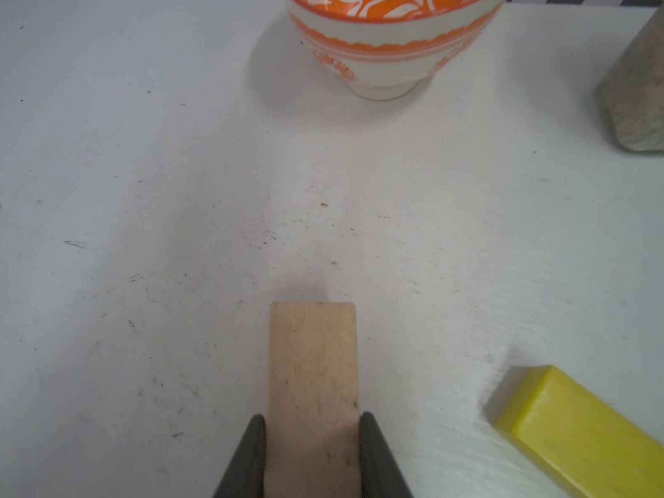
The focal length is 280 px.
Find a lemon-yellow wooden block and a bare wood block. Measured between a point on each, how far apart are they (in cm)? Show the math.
Lemon-yellow wooden block: pixel (578, 439), depth ≈ 9.7 cm
Bare wood block: pixel (312, 390), depth ≈ 8.8 cm
Gap in the image plane ≈ 9.5 cm
Depth gap = 9.7 − 8.8 = 0.9 cm
Distance = √(gap in the image plane² + depth gap²) = √(9.5² + 0.9²) = 9.5 cm
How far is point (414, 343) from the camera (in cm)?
12.4
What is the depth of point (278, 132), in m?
0.173
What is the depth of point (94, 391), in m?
0.137
